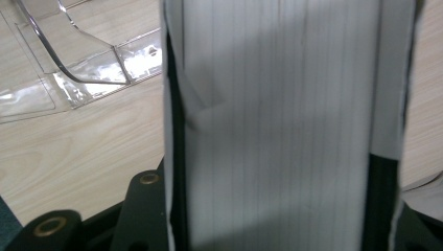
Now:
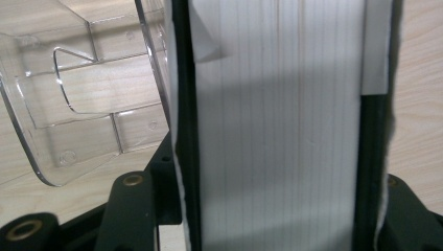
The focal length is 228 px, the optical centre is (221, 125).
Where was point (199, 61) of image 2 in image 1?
moved
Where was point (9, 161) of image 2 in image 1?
[30, 110]
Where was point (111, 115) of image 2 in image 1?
[113, 49]
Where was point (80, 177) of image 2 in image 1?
[98, 114]
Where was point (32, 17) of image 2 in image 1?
out of view
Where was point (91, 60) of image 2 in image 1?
out of view
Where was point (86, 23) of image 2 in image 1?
out of view
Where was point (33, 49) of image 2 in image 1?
out of view
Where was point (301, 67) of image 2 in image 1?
moved
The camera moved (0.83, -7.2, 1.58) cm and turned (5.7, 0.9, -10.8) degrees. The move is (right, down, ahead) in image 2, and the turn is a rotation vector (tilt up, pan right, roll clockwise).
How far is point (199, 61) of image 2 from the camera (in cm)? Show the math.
Same point in image 1: it moved, so can't triangulate
Depth by eye ≈ 5.4 cm
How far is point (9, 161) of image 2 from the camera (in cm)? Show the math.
Same point in image 1: (30, 110)
Lens distortion: small
With the camera's turn undone = (30, 110) rotated by (-5.7, -0.9, 10.8) degrees = (30, 97)
Parallax in y = 97 - 161 = -64 px
Pixels from centre = 97 - 125 = -28 px
Depth = (focal length · move down - pixels from centre · move ahead) / parallax = (228 · (-7.2) - (-28) · 1.58) / (-64) = (-1641.6 - (-44.24)) / (-64) = -1597.36 / (-64) = 25.0 cm
